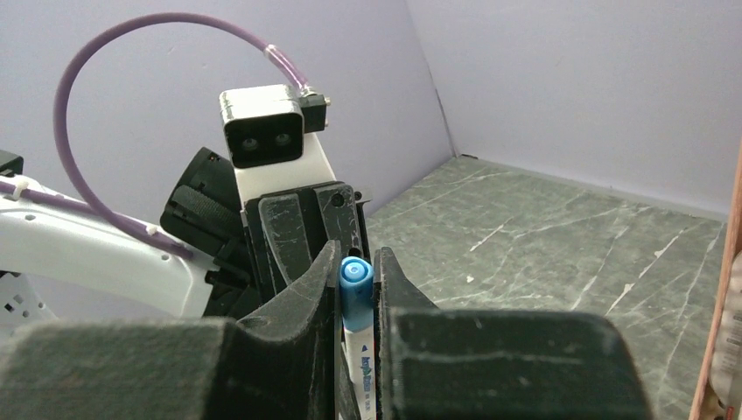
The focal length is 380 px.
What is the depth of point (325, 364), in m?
0.09
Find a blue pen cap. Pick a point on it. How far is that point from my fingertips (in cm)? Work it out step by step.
Where the fingertips would meet: at (363, 256), depth ≈ 14.9 cm
Blue pen cap: at (356, 270), depth ≈ 11.8 cm
Ahead = object depth − fingertip depth = 11.8 − 14.9 = -3.1 cm
Right of the fingertips ≈ -0.1 cm
Down from the fingertips ≈ 0.1 cm
Total distance = √(ahead² + right² + down²) = √((-3.1)² + (-0.1)² + 0.1²) = 3.1 cm
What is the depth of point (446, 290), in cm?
58.7
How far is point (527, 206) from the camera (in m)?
0.68
